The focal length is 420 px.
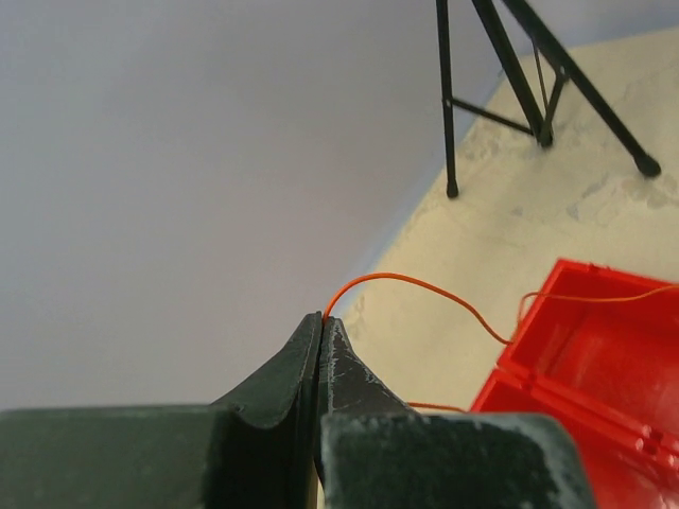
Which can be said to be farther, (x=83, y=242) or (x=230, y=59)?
(x=230, y=59)

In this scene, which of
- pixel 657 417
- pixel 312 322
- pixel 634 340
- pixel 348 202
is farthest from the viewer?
pixel 348 202

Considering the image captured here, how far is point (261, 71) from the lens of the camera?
1.792 ft

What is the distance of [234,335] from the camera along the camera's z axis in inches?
23.68

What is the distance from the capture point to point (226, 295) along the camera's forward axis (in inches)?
23.03

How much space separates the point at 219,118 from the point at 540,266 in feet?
1.442

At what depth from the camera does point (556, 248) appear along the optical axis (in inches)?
19.02

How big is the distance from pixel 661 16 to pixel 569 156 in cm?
25.8

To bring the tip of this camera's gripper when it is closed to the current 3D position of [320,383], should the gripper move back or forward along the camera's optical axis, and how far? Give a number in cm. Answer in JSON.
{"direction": "back", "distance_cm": 6.0}

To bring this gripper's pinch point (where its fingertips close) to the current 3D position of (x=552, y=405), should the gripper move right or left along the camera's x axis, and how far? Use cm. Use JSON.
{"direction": "right", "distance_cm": 16.8}

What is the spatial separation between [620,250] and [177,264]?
1.719 ft

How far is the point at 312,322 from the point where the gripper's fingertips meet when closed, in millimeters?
13

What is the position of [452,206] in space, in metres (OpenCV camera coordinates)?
(0.164, -0.080, 0.641)

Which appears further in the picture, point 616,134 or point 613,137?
point 613,137

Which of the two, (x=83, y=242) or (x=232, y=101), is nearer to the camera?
(x=83, y=242)

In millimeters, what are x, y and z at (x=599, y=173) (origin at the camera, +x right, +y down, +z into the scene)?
(313, -104, 505)

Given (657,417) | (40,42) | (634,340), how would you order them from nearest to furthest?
(657,417) < (634,340) < (40,42)

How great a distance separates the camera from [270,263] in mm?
610

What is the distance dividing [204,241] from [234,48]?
0.251 meters

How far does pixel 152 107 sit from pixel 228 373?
0.374m

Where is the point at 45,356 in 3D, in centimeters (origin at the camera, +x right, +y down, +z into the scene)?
(-35.8, 11.7, 48.5)

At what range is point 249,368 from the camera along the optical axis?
62.2 centimetres

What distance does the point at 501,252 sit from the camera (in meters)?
0.530

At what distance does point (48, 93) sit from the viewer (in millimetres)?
432

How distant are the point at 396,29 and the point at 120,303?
56.3 cm

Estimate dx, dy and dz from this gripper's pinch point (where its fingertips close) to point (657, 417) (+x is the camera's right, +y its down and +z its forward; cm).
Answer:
(26.2, 10.6, 18.6)

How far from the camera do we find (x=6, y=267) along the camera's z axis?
44.9 centimetres
